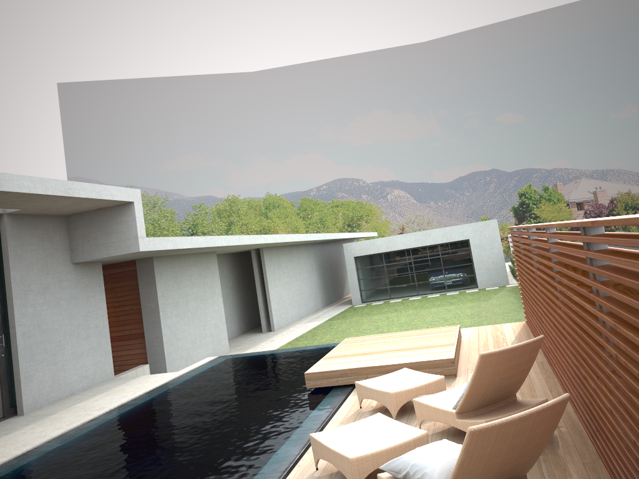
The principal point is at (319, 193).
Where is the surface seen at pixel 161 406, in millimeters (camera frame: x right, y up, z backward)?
(-2269, -3067, -7909)

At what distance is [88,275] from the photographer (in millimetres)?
10817

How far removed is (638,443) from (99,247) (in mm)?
9442

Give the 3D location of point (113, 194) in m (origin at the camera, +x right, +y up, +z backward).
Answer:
(-3.58, -0.03, -9.57)

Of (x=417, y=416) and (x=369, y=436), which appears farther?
(x=417, y=416)

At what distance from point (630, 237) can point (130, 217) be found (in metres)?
9.18

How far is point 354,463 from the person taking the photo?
4.02 m

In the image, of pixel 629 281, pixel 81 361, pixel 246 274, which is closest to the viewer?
pixel 629 281

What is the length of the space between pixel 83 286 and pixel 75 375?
5.39 feet

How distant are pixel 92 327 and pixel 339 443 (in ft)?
25.4

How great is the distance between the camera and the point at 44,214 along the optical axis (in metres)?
9.99

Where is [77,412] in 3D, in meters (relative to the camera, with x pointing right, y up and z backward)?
(-3.67, -3.33, -8.38)

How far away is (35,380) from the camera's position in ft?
30.0

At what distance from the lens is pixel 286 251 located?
72.5 feet

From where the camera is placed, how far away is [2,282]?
29.9ft

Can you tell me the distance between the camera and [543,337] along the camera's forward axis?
461cm

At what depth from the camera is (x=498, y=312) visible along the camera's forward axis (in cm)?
1567

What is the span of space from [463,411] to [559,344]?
1.42 meters

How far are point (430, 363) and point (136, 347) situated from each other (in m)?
8.71

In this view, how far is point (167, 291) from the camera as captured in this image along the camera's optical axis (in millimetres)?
13376

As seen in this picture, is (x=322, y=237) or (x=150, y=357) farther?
(x=322, y=237)

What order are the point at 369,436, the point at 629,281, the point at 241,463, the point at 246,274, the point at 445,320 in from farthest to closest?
the point at 246,274 → the point at 445,320 → the point at 241,463 → the point at 369,436 → the point at 629,281

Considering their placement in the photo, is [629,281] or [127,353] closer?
[629,281]
